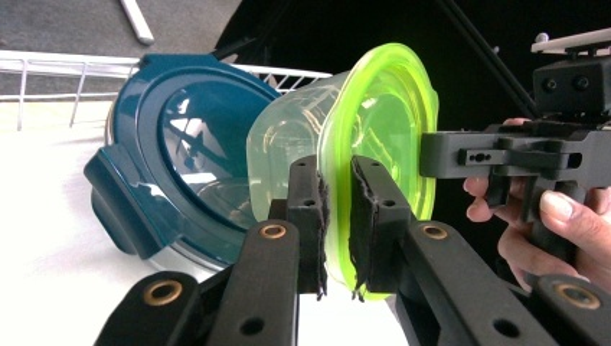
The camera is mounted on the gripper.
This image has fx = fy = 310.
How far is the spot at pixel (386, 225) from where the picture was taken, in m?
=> About 0.078 meters.
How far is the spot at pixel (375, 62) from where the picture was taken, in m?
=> About 0.125 meters.
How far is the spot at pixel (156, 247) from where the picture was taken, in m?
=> About 0.137 meters.
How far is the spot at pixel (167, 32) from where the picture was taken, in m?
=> About 1.768 meters.
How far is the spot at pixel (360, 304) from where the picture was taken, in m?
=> About 0.551 meters.
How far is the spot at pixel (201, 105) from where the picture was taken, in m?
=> About 0.204 meters.
